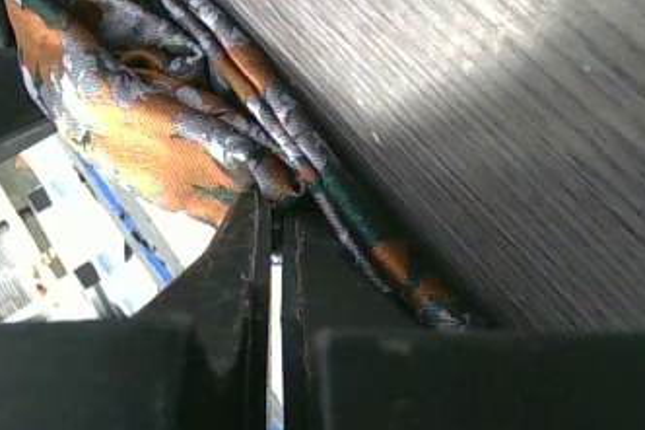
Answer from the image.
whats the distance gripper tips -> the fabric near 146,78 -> 3.7 cm
